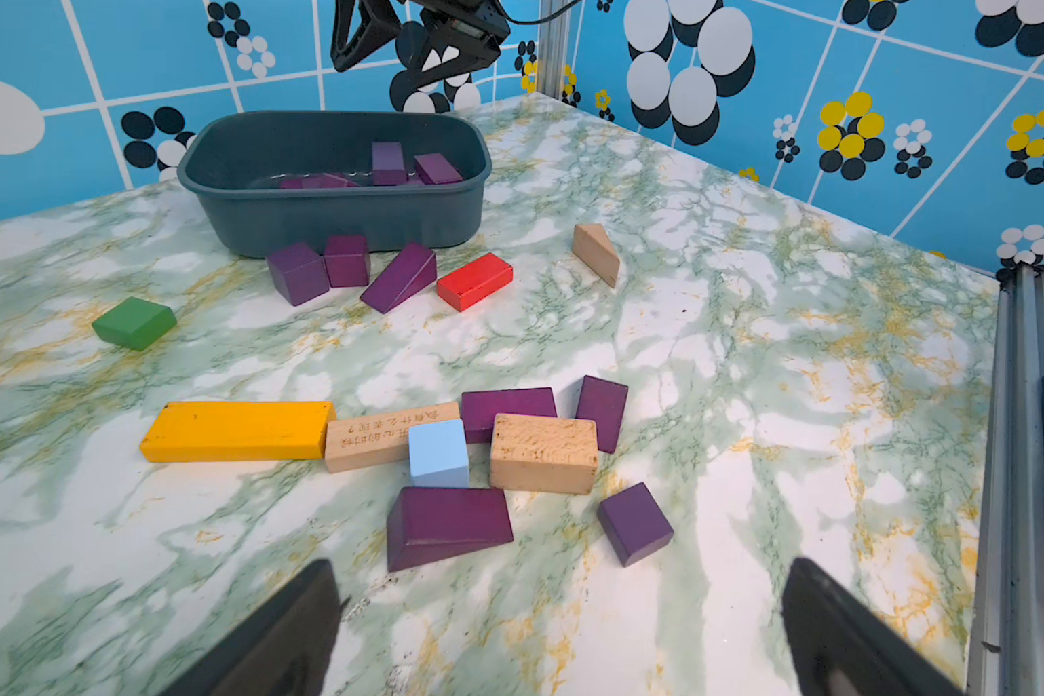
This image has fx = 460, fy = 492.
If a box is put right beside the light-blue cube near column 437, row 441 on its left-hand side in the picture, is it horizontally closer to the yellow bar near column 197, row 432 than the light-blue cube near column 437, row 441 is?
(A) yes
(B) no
(A)
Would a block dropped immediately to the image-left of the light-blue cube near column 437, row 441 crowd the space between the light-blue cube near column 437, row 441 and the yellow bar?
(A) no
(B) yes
(B)
